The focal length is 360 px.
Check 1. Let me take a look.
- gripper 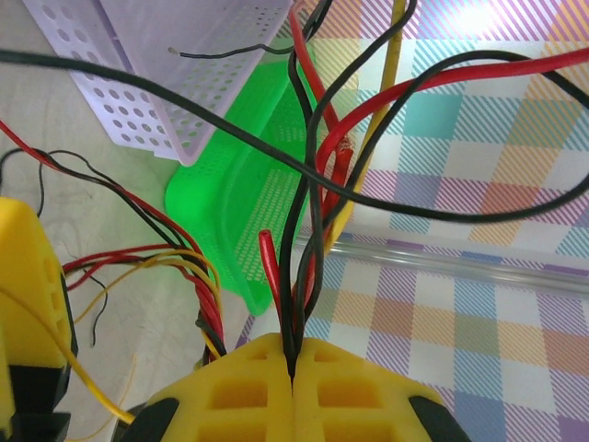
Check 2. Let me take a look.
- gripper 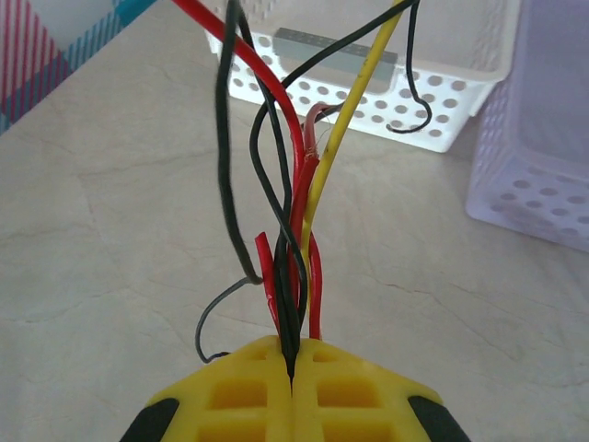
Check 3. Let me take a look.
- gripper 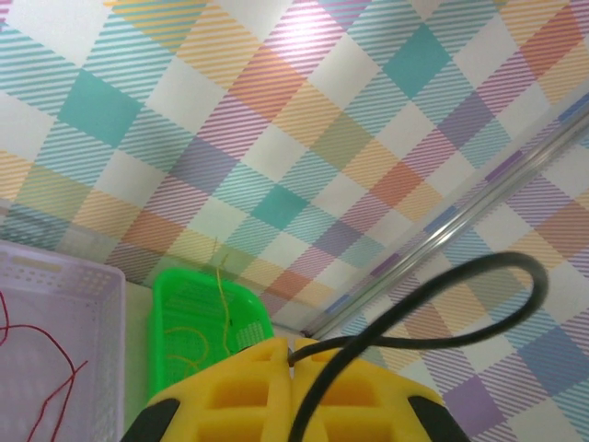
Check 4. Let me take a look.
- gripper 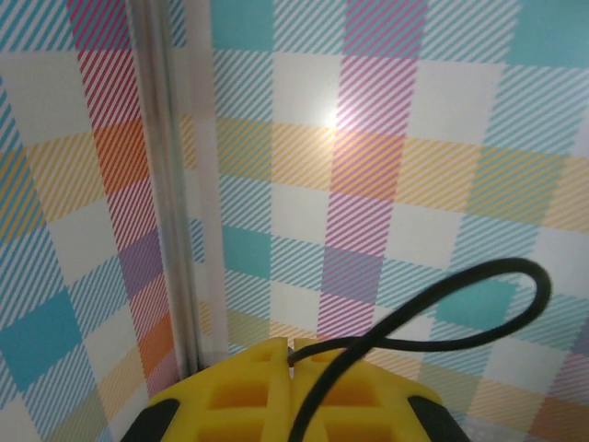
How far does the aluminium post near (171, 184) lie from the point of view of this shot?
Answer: about 22.3 in
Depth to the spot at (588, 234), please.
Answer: about 16.5 in
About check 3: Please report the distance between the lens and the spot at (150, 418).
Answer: about 2.3 in
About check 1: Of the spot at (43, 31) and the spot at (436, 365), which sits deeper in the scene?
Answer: the spot at (436, 365)
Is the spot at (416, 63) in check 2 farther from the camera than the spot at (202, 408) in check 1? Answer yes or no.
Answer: yes
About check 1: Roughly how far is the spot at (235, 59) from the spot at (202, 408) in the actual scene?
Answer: about 16.2 in
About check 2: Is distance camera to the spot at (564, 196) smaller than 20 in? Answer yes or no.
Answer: yes
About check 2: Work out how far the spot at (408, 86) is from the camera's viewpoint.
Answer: about 9.2 in
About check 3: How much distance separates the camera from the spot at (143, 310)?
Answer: about 27.6 in
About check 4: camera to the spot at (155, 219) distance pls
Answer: about 22.7 in
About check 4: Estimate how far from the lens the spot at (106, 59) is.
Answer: about 16.9 in
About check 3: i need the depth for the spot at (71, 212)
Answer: about 24.2 in
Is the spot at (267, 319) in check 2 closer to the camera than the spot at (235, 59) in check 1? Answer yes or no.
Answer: yes
